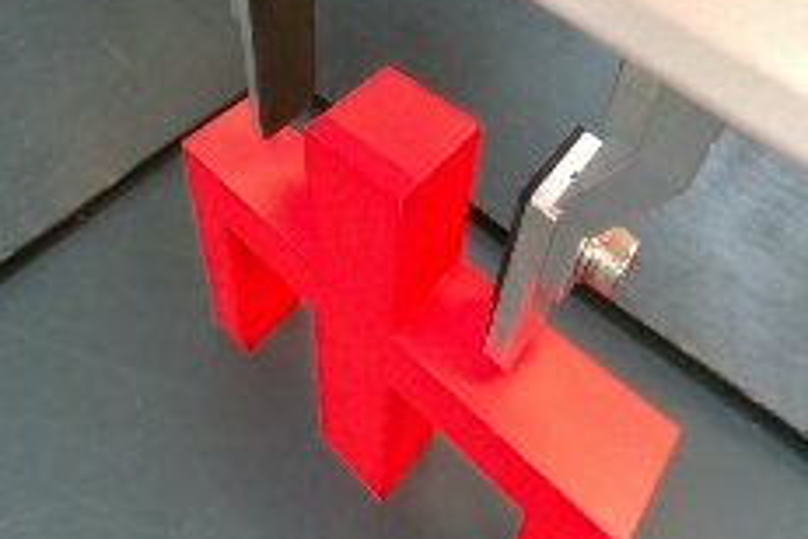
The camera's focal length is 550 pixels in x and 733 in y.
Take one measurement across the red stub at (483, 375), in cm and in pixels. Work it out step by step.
Actual span ≈ 15.3 cm
Edges: (242, 105), (629, 538)
Apparent span = sqrt((629 - 242)^2 + (538 - 105)^2) = 581 px
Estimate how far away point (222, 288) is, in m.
0.212
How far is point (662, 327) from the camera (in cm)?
21.7
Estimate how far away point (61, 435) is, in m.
0.202
